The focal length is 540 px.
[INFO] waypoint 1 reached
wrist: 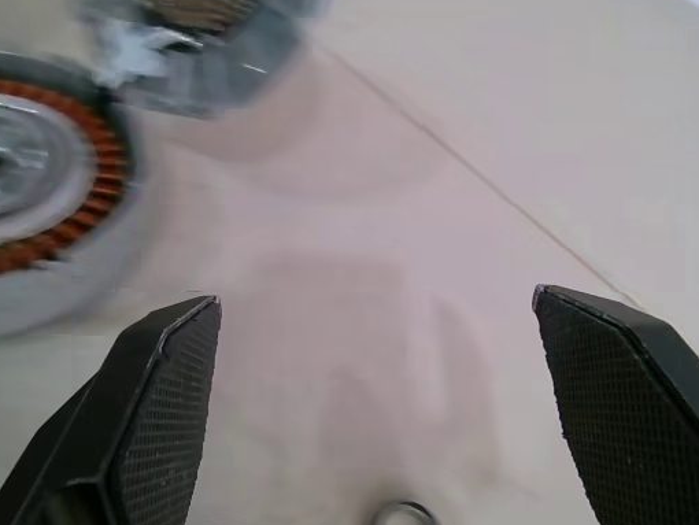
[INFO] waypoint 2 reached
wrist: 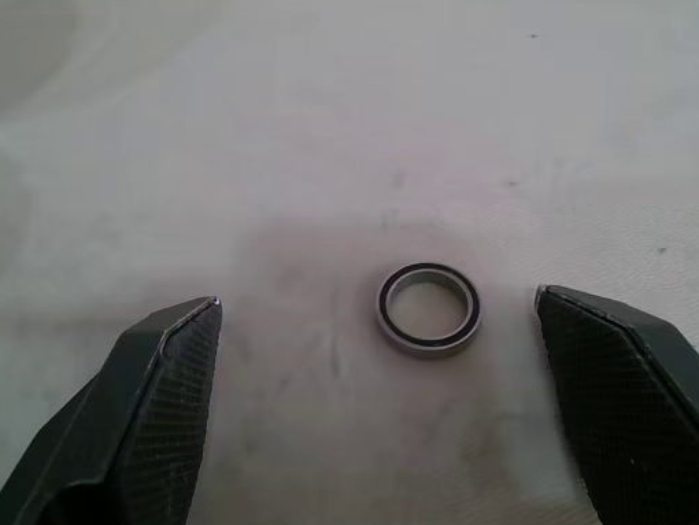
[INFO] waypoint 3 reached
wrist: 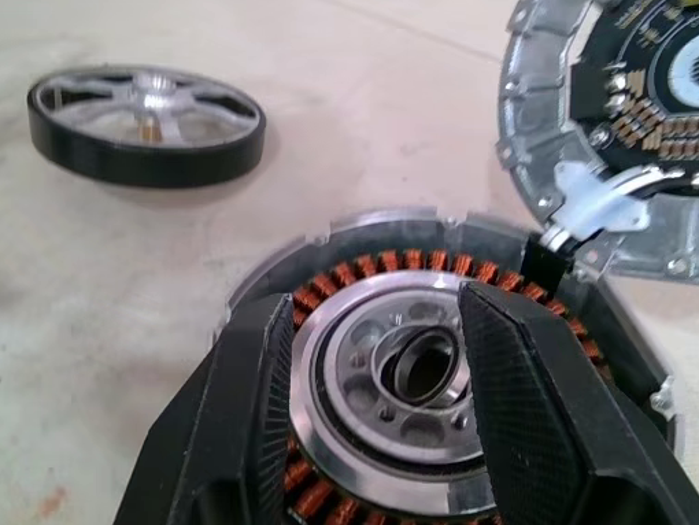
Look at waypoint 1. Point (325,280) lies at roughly 17.6 centimeters from the camera.
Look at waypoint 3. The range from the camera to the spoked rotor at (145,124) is 20.0 centimeters.
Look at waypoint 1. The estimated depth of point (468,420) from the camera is 16.1 centimeters.
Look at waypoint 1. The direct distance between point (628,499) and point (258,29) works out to 13.7 centimeters.
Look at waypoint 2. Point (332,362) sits 10.3 centimeters from the camera.
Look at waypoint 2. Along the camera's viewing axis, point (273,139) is 13.8 centimeters out.
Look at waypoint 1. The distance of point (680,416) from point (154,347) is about 6.6 centimeters.
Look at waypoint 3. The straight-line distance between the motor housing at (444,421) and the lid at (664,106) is 8.1 centimeters.
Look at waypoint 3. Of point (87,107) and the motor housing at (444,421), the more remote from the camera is point (87,107).
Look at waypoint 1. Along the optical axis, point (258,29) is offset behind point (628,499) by 7.5 centimeters.
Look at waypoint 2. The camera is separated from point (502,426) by 9.5 centimeters.
